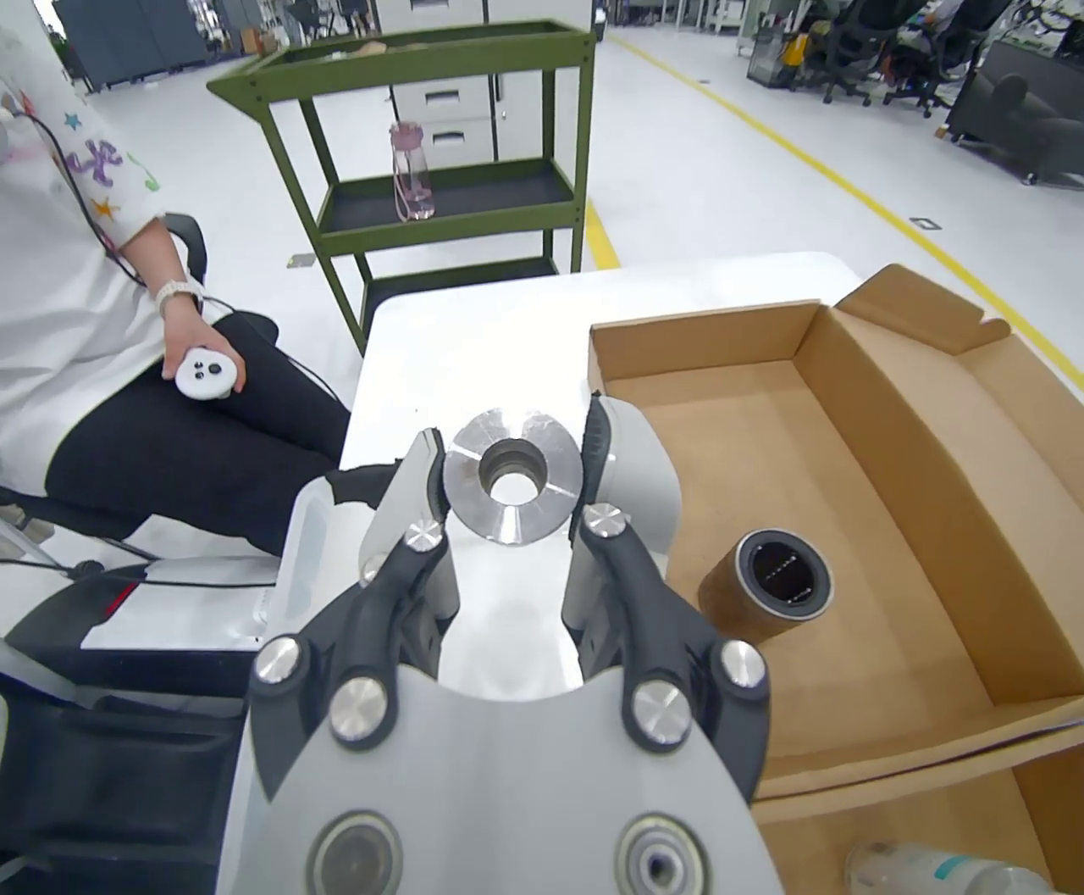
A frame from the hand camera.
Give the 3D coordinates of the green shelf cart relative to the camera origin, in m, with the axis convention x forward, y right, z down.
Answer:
(1.045, -0.082, -0.613)
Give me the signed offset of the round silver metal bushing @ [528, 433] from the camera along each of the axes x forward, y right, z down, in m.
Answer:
(0.113, 0.000, 0.001)
